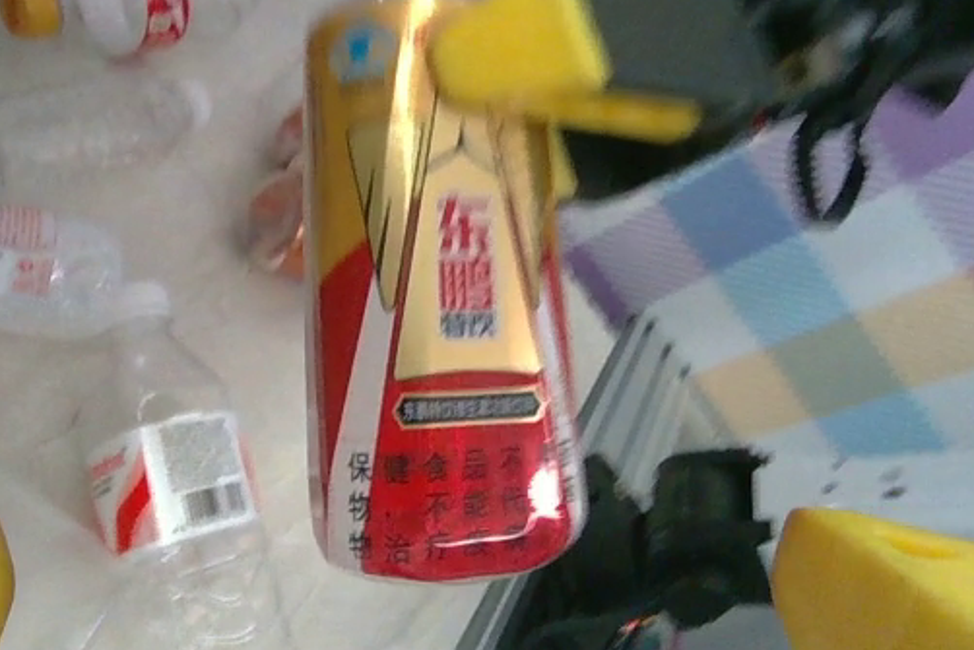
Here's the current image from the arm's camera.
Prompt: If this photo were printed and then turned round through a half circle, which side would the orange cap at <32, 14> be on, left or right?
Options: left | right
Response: right

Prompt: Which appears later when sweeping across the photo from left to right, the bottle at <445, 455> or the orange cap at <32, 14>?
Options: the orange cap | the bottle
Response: the bottle

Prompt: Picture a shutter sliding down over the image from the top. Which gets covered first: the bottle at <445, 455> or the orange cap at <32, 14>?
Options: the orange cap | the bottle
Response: the orange cap

